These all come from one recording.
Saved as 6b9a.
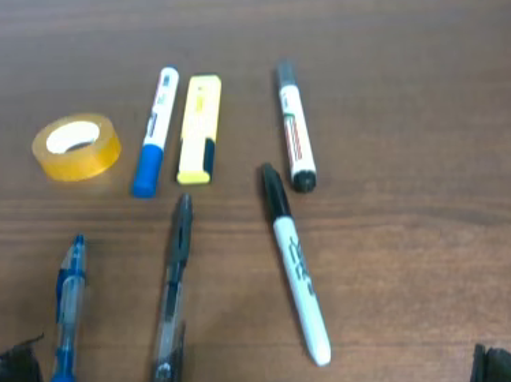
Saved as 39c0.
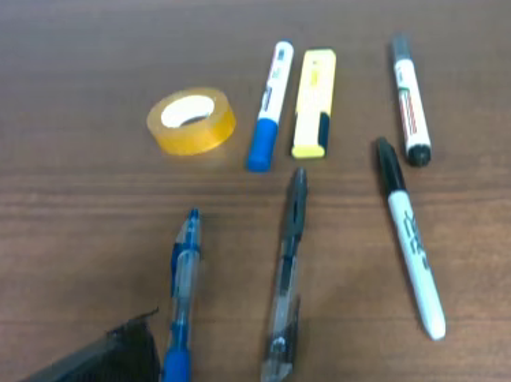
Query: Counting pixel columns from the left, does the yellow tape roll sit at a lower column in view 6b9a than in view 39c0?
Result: yes
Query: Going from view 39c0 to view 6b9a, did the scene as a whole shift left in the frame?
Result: yes
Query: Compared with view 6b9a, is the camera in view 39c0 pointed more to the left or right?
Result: left
